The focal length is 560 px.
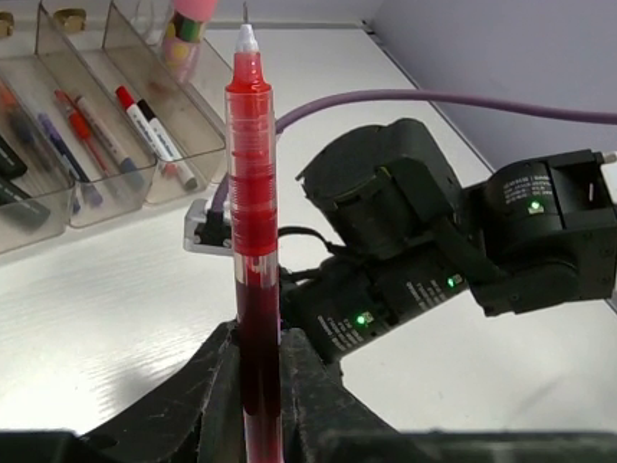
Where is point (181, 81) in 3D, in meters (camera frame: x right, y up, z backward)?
(-0.142, 0.167, -0.638)

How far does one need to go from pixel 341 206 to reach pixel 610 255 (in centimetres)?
14.2

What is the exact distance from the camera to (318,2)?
3.010 feet

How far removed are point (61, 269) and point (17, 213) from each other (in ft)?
0.196

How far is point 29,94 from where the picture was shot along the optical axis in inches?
21.91

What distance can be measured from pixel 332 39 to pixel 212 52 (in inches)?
12.75

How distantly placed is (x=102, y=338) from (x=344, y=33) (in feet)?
2.245

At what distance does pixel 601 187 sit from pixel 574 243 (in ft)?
0.130

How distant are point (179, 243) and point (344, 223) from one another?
0.258 m

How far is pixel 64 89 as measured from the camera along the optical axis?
0.577 m

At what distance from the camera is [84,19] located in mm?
608

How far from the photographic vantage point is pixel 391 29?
40.04 inches

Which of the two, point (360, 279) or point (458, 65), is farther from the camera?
point (458, 65)

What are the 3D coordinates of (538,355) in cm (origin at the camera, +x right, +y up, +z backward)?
(26.1, -14.2, -63.9)

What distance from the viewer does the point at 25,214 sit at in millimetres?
419

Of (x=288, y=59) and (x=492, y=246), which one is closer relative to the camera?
(x=492, y=246)

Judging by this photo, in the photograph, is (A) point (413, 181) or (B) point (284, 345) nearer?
(B) point (284, 345)

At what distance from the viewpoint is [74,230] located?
0.477 m

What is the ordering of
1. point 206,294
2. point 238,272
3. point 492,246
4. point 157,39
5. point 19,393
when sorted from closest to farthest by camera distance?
point 238,272 < point 492,246 < point 19,393 < point 206,294 < point 157,39

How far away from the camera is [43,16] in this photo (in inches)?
22.20

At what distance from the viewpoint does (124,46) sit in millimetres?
619

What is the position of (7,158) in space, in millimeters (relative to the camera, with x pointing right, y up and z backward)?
(-259, 62, -477)

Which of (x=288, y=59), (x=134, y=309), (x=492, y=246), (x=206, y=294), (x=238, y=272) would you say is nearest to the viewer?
(x=238, y=272)
